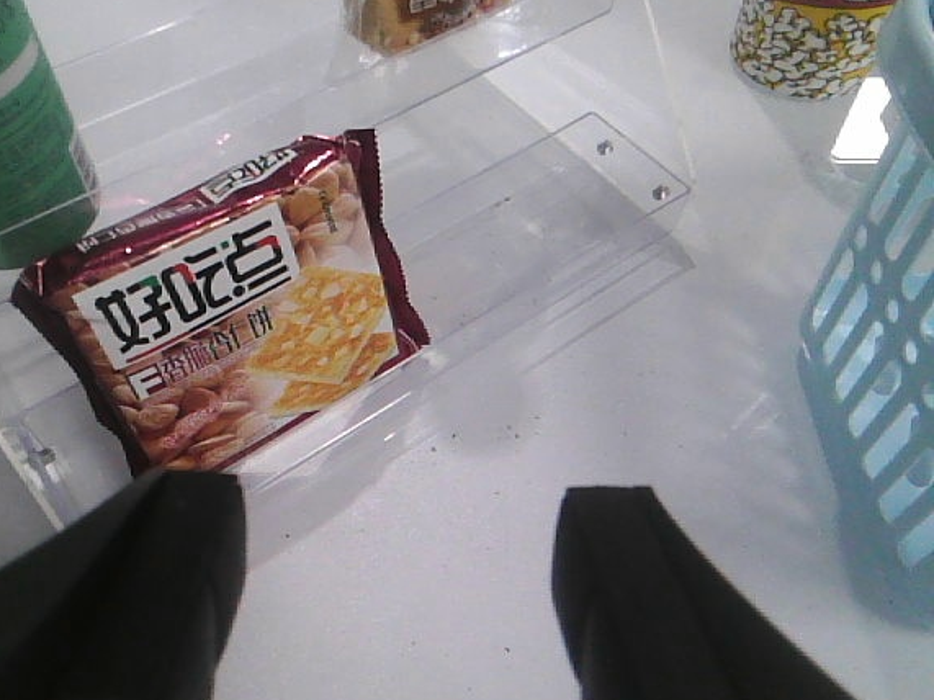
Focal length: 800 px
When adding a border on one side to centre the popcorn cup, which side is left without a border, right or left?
left
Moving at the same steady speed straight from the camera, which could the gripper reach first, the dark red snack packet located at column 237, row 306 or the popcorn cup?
the dark red snack packet
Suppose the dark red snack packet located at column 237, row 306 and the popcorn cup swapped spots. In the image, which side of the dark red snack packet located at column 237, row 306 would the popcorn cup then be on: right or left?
left
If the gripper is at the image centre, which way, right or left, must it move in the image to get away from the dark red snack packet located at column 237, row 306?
right
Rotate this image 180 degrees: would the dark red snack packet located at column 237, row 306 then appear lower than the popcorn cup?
no
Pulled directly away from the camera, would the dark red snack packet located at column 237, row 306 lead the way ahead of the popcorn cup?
no
